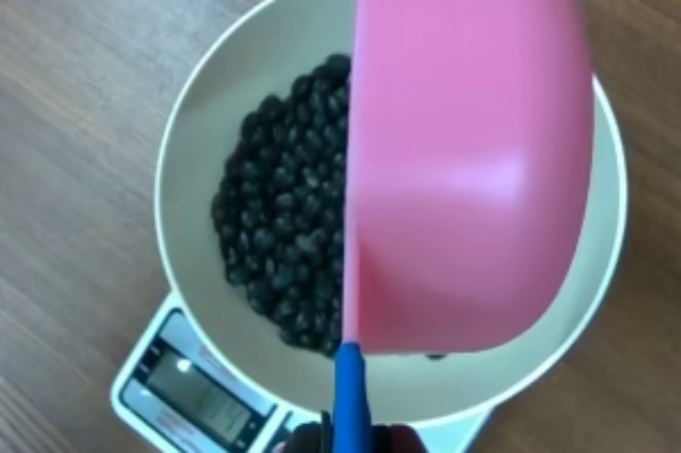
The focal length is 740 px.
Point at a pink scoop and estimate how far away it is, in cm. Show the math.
Location: (470, 146)
Endpoints: (349, 129), (590, 141)
Span in the image = sqrt((590 - 349)**2 + (141 - 129)**2) = 241 px
Real span ~ 3.7 cm
Depth = focal length * real span / span in the image = 740 * 3.7 / 241 = 11.4 cm
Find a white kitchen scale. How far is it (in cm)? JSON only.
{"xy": [217, 426], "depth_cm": 34.3}
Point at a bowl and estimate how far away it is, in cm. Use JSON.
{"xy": [424, 392], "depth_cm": 27.7}
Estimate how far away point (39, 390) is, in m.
0.379
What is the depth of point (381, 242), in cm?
10.5
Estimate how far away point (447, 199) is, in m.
0.105
